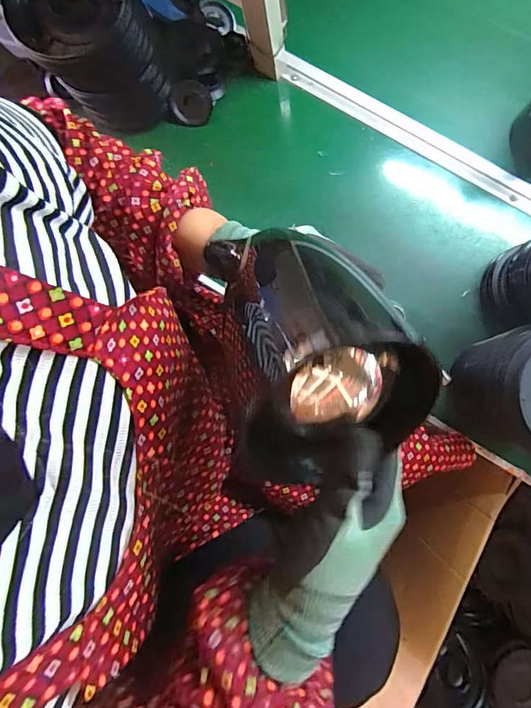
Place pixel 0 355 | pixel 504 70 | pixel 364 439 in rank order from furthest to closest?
pixel 504 70 → pixel 364 439 → pixel 0 355

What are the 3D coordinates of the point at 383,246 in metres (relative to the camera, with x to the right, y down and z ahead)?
(0.178, -0.163, 0.560)

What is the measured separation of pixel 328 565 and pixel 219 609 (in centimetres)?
8.7

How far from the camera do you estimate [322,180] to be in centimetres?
56.2

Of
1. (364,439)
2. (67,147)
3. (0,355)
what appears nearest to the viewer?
(0,355)

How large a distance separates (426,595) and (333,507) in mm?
441

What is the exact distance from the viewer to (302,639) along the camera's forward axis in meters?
0.282

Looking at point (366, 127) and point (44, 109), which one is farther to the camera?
point (366, 127)

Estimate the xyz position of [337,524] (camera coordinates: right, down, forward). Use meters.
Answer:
(0.048, 0.100, 0.270)

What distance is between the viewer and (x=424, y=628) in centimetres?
59.2

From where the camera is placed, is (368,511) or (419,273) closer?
(368,511)

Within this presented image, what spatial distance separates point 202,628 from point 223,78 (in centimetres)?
64.2

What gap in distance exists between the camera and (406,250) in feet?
1.812

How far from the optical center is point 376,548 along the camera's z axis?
28.8cm

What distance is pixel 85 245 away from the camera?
312mm

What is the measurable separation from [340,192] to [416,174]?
0.379 ft

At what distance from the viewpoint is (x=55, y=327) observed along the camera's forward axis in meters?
0.251

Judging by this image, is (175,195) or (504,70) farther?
(504,70)

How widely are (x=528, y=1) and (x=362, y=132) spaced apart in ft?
1.299

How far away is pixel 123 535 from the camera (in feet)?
0.980

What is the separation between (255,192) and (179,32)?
26.8 centimetres

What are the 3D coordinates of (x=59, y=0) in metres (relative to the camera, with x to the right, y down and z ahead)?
(-0.229, -0.397, 0.419)

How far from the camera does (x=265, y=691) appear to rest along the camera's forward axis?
0.927 ft
